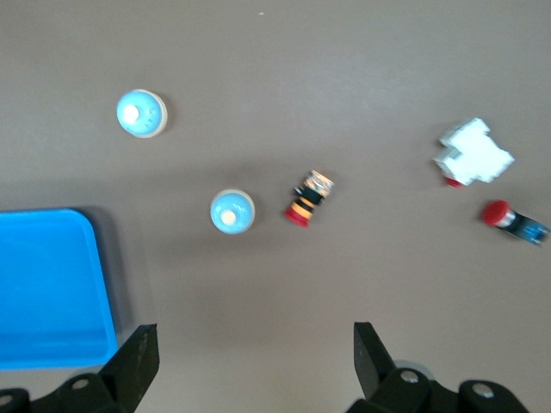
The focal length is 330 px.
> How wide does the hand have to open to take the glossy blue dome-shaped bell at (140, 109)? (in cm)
6.1
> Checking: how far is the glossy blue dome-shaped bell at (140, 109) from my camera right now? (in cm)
43.0
